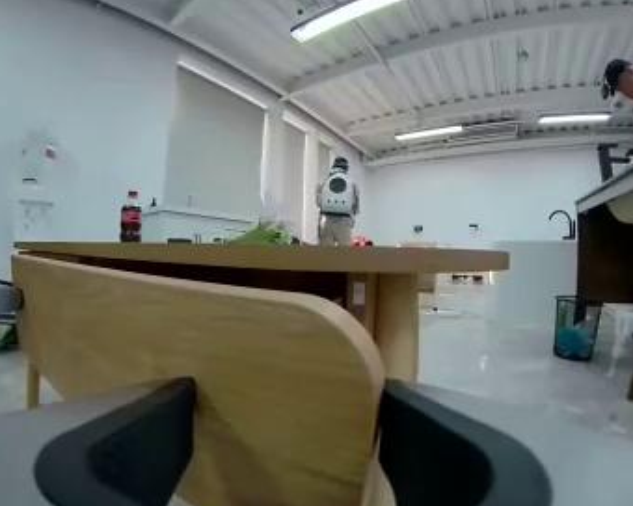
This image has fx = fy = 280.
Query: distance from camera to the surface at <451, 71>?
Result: approximately 3.34 m
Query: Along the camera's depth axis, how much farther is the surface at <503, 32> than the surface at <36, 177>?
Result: approximately 0.85 m
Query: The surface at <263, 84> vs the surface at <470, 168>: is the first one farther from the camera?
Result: no
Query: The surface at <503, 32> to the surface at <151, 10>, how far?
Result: approximately 3.58 m
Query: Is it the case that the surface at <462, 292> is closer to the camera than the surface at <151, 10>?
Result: no
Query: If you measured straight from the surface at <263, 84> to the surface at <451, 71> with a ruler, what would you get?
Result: approximately 2.65 m
